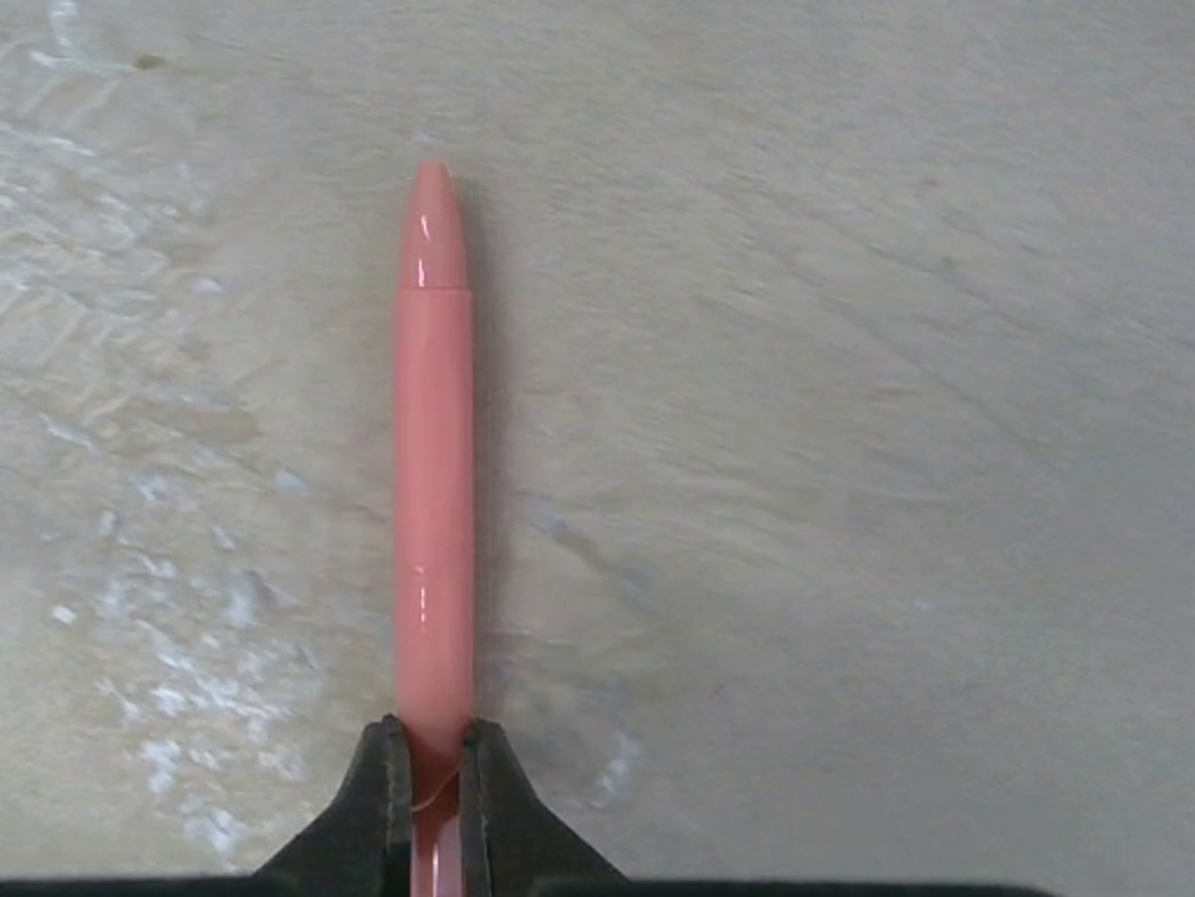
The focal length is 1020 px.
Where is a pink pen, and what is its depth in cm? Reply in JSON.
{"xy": [432, 294], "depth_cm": 14.0}
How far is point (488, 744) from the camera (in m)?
0.133
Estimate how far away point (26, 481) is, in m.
0.152
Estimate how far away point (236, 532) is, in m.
0.154
